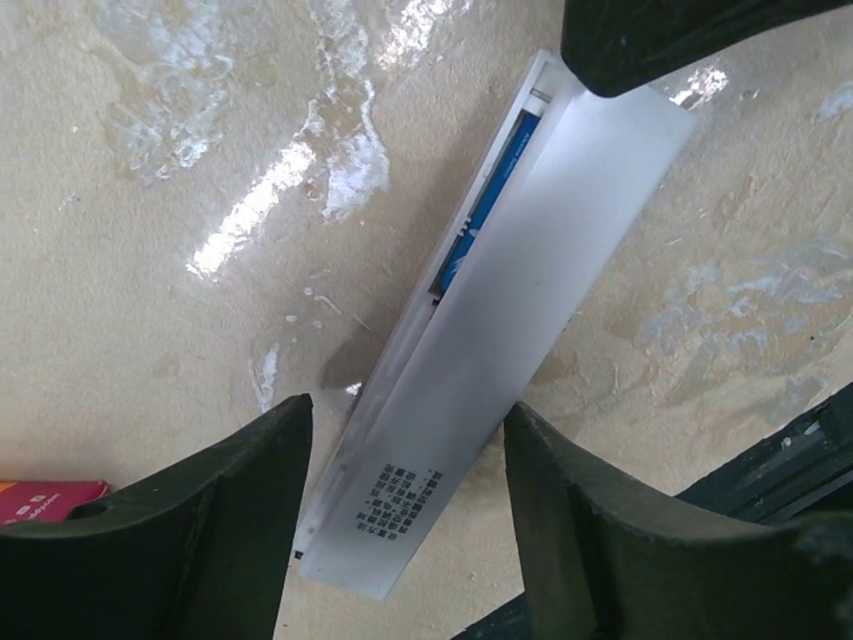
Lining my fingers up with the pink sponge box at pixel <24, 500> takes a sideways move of 4.9 inches to the left.
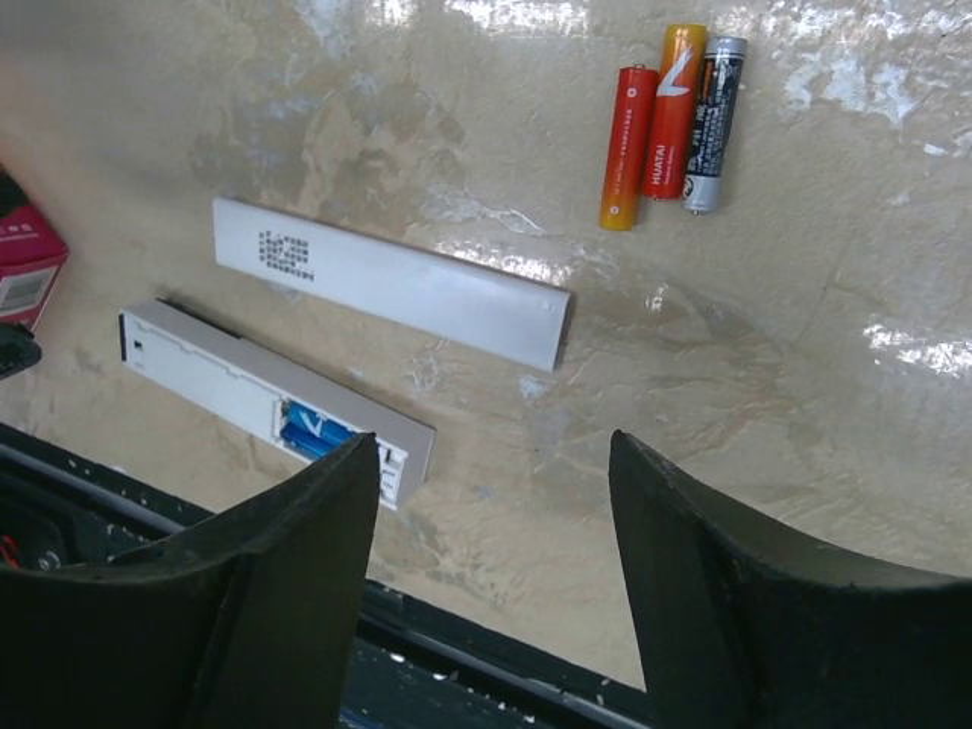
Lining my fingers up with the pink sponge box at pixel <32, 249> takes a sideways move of 8.7 inches to the left.
